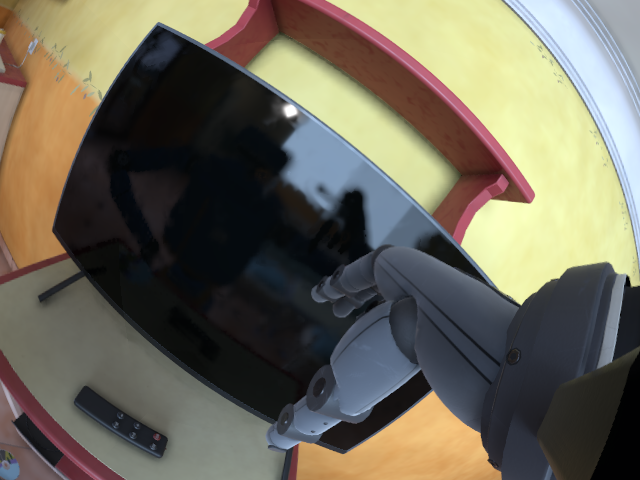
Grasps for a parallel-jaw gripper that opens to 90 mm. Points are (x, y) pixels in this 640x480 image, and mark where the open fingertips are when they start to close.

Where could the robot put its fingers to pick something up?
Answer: [[112, 440], [127, 410]]

